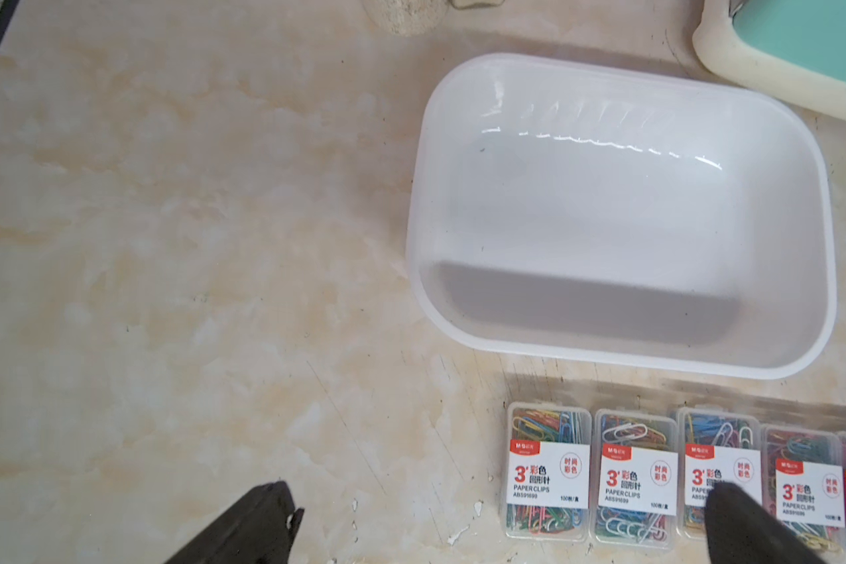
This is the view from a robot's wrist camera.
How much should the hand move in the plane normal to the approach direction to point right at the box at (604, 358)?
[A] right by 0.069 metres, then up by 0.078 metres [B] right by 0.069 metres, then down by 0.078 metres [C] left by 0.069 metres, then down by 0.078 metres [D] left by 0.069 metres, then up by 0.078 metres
B
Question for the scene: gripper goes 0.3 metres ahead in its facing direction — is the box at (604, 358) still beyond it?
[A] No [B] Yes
A
